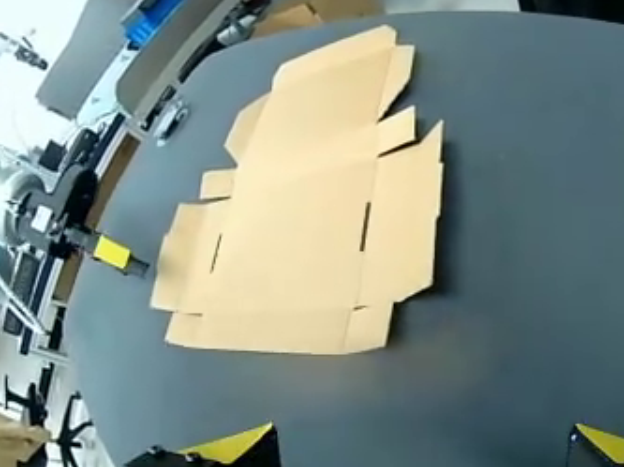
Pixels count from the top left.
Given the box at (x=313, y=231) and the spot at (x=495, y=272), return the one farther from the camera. box at (x=313, y=231)
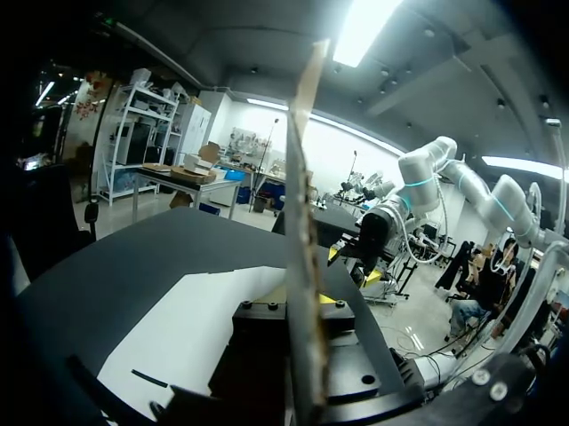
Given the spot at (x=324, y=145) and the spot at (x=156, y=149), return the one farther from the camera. spot at (x=324, y=145)
